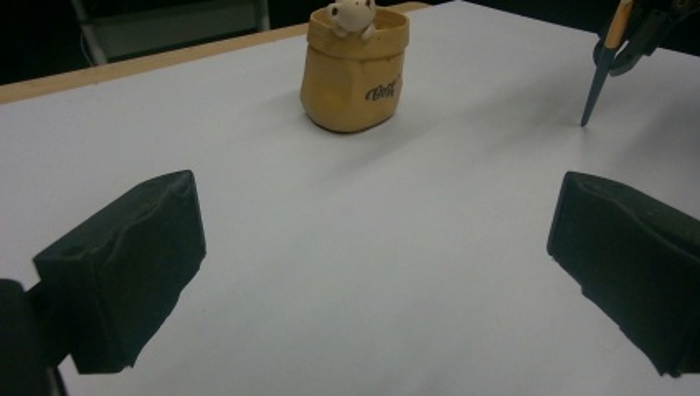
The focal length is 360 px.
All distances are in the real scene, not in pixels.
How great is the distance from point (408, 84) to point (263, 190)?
21.0cm

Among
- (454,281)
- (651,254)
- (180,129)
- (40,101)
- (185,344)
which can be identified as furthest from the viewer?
(40,101)

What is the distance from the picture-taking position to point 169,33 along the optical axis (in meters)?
1.532

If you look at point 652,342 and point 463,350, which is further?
point 463,350

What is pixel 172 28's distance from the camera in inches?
60.21

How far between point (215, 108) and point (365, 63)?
0.471 ft

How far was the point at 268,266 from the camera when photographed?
0.189m

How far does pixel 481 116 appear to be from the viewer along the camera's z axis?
325 millimetres

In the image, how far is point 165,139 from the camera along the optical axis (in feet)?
0.901

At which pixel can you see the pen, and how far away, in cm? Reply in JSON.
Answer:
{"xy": [596, 81], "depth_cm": 26.3}

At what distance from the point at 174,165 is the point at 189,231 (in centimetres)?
19.9

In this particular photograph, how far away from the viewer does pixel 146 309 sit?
6.3cm

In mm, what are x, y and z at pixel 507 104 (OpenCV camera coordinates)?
(151, -90, 344)

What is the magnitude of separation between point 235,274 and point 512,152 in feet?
0.737

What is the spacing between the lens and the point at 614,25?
0.771 ft

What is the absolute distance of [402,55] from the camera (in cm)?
27.5

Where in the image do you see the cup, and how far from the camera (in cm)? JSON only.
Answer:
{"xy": [355, 70], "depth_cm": 25.7}

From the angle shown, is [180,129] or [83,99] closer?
[180,129]

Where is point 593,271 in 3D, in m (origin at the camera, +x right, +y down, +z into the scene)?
(0.050, 0.015, 0.074)
